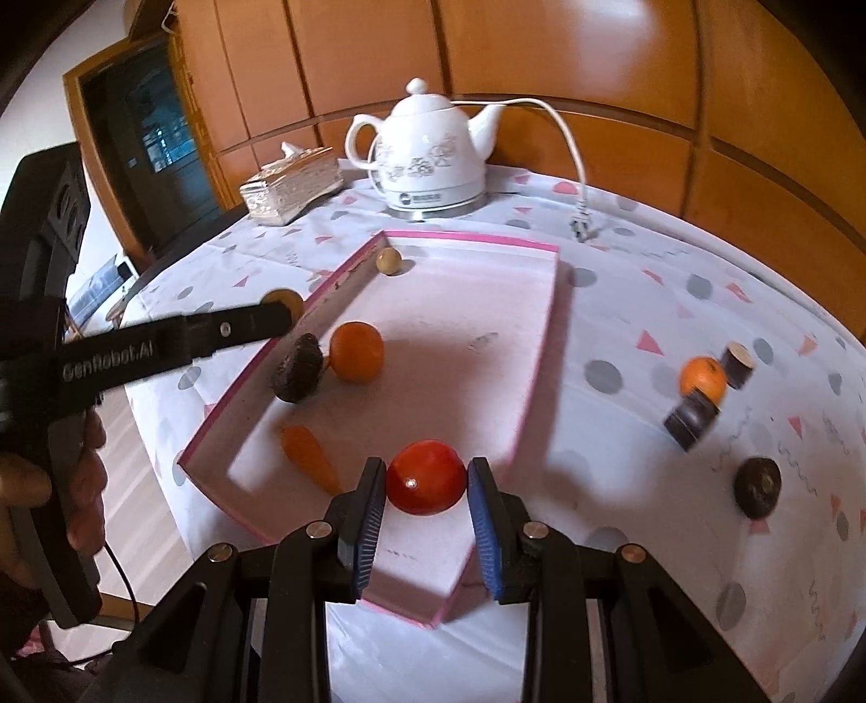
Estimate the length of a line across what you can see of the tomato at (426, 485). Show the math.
Actual size ≈ 2.9 cm
Edges: (426, 439), (426, 516)
Size in pixels = 516 - 439 = 77 px
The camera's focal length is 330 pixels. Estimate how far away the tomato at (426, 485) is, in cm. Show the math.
Distance from the camera = focal length * actual size / size in pixels = 330 * 2.9 / 77 = 12.4 cm
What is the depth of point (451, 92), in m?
0.392
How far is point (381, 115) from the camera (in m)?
0.490
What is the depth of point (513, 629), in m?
0.121
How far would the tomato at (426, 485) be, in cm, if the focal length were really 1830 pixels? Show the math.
Distance from the camera = focal length * actual size / size in pixels = 1830 * 2.9 / 77 = 68.9 cm
